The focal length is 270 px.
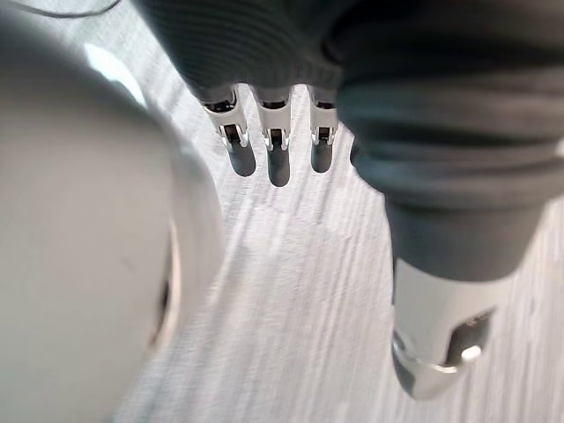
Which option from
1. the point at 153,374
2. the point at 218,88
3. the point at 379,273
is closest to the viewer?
the point at 218,88

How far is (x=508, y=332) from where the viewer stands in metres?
0.942

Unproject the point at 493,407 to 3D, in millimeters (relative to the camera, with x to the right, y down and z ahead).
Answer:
(683, 634, 886)

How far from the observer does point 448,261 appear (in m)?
0.053

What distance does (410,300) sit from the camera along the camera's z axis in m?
0.062

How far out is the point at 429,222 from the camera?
51mm

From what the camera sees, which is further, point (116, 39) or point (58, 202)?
point (116, 39)

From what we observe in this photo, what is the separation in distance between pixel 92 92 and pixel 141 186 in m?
0.054

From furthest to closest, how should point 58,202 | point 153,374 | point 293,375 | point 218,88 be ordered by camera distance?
point 293,375 > point 153,374 > point 58,202 > point 218,88

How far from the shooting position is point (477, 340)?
2.43 inches

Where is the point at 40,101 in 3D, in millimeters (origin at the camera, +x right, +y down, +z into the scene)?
(-151, -71, 158)

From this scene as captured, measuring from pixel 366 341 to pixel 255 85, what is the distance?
74.6 cm

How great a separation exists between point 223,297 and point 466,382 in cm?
82.8

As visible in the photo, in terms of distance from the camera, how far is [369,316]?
2.333 feet

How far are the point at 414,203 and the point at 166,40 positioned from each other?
0.068 m

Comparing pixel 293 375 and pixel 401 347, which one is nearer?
pixel 401 347

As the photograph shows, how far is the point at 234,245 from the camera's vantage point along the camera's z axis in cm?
56.5

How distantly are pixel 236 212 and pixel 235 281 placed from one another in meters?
0.146

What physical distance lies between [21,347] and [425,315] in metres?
0.210

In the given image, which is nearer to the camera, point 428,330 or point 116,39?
point 428,330

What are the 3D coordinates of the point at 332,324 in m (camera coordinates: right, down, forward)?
(0.105, 0.261, 0.658)

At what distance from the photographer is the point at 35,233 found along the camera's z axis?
0.146 meters

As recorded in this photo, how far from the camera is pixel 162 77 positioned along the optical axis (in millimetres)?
532
